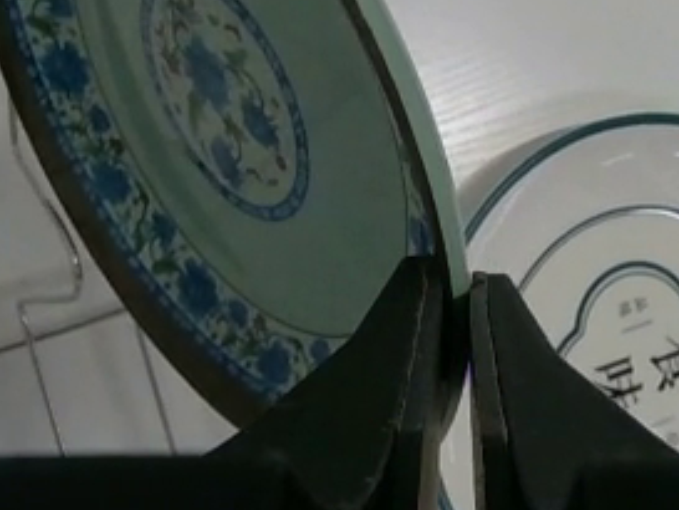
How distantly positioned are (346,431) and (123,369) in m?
0.257

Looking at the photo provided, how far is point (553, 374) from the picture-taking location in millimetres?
100

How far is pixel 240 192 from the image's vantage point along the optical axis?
0.200 metres

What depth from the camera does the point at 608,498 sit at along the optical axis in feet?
0.130

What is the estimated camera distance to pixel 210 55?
0.615 feet

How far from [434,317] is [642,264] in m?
0.279

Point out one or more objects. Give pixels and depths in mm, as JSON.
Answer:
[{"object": "small dark teal patterned plate", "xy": [187, 65], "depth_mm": 193}]

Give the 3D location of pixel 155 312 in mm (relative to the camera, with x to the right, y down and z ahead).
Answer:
(-41, 12, 232)

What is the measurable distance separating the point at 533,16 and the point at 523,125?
1.71 inches

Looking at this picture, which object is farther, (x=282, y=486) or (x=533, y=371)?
(x=533, y=371)

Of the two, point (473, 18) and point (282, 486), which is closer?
point (282, 486)

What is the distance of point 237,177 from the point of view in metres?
0.198

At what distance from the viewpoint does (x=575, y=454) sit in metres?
0.080

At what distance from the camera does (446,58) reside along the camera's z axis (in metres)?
0.361

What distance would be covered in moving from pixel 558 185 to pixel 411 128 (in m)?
0.253

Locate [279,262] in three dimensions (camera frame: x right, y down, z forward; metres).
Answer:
(-0.011, 0.001, 0.199)

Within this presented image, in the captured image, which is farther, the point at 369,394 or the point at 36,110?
the point at 36,110

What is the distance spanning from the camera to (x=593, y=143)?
0.368 m
